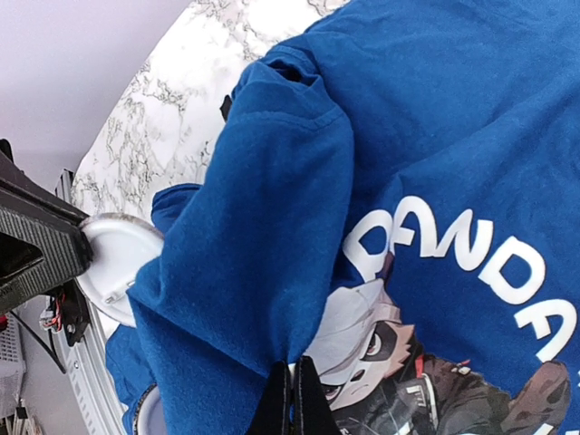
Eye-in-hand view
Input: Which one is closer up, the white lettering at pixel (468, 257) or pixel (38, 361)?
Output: The white lettering at pixel (468, 257).
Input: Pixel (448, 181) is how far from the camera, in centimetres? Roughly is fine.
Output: Roughly 13 cm.
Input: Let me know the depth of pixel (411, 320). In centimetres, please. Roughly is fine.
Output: Roughly 13 cm.
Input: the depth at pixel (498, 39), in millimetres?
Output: Roughly 130 mm.
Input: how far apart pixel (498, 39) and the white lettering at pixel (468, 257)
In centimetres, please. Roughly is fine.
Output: Roughly 13 cm.
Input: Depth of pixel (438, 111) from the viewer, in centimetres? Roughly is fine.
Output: Roughly 15 cm.
